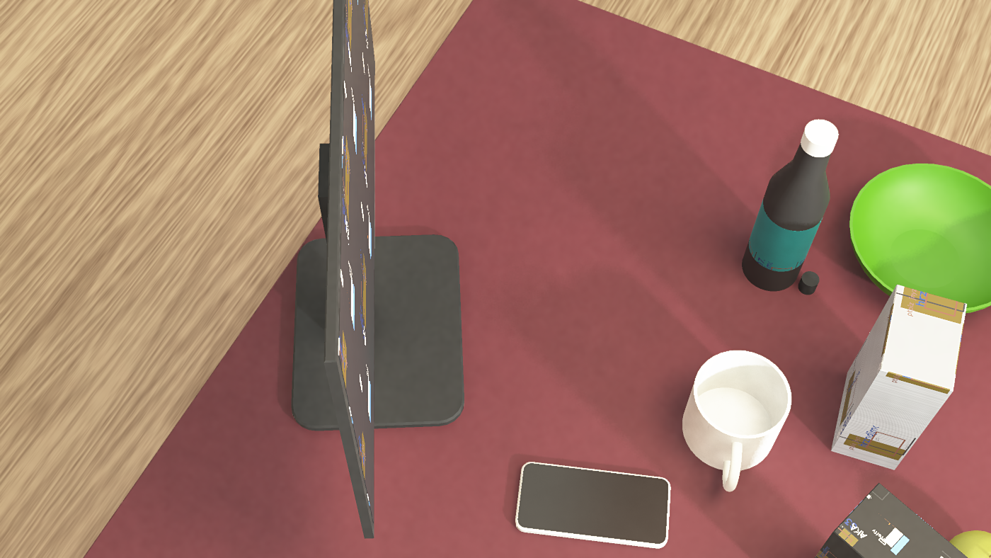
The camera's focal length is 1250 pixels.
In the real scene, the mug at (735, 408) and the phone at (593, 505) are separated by 0.2 m, point to point.
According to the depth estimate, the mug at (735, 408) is 1.2 m from the camera.
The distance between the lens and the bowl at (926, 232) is 1.3 m.
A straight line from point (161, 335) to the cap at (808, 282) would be 1.2 m long.
